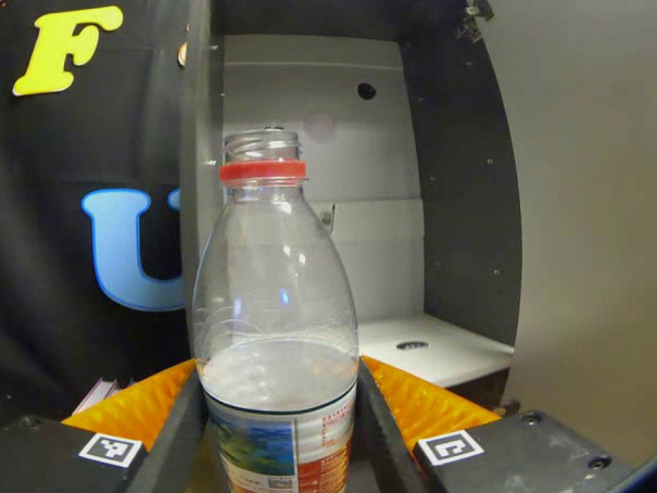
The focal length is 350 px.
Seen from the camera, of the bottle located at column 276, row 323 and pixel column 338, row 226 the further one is pixel column 338, row 226.
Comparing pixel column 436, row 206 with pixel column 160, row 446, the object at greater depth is pixel column 436, row 206.
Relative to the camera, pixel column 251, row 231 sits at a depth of 0.107 meters.
